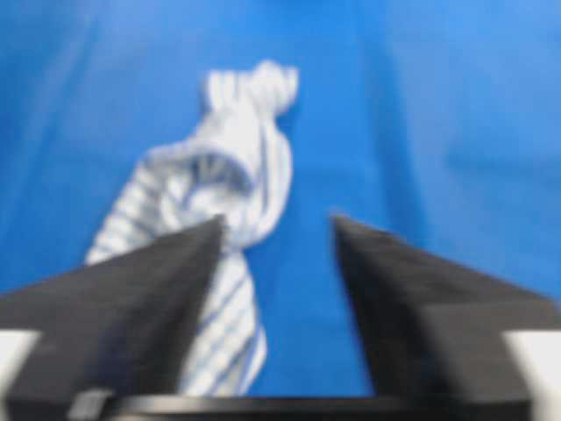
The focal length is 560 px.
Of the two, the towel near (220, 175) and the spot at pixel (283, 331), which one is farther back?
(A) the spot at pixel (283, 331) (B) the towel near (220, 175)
(B) the towel near (220, 175)
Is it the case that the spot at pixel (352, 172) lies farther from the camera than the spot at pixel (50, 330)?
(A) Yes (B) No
(A) Yes
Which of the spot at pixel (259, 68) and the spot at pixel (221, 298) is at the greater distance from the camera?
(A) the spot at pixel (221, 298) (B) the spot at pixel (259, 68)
(B) the spot at pixel (259, 68)
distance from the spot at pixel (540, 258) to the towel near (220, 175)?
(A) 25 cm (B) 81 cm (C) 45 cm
(A) 25 cm
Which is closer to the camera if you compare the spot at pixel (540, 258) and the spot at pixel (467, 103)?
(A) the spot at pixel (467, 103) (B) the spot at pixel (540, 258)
(B) the spot at pixel (540, 258)
